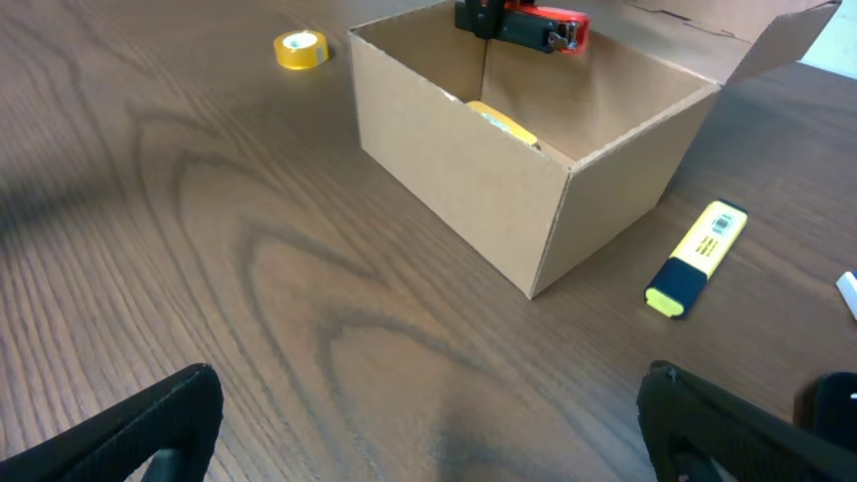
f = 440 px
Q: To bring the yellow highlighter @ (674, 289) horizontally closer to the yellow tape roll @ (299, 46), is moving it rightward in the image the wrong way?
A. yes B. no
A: A
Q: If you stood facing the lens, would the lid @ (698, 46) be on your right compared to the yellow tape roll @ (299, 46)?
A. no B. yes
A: A
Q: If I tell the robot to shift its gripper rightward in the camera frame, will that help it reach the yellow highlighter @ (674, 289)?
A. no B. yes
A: B
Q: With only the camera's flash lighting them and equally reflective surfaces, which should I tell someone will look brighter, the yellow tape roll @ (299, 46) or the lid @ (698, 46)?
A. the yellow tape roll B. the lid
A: B
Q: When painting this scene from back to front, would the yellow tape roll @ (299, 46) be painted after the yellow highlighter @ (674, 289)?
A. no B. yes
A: A
